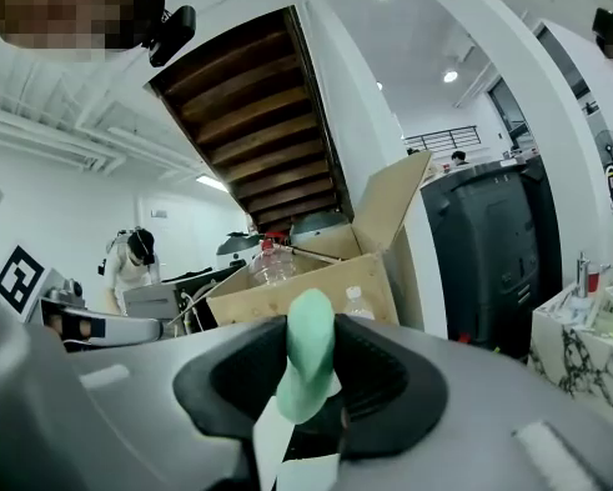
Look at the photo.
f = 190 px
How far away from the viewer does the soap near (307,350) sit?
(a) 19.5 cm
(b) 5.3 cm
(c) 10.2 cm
c
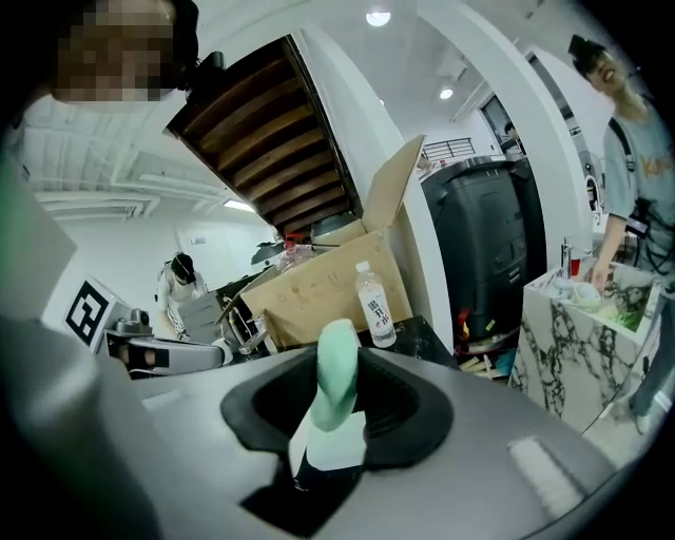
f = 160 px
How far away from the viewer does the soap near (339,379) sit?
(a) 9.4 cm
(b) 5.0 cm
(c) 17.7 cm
a
